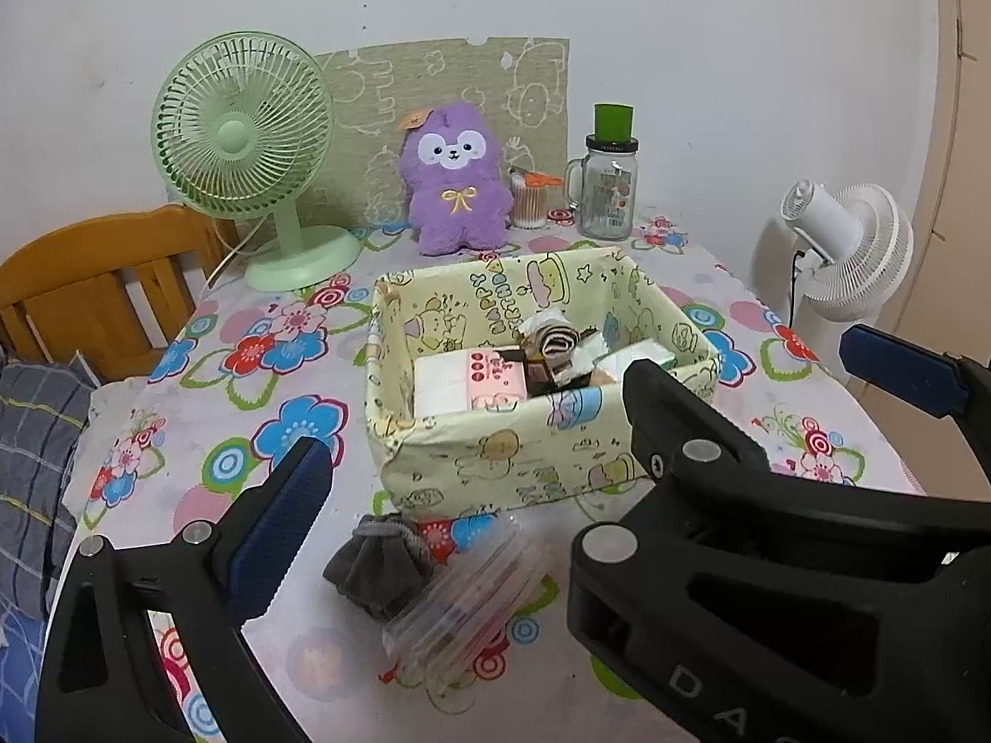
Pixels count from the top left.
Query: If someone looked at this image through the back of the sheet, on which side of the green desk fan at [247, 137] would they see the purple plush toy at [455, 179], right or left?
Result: left
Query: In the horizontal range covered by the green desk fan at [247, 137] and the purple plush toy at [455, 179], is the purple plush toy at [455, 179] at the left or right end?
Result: right
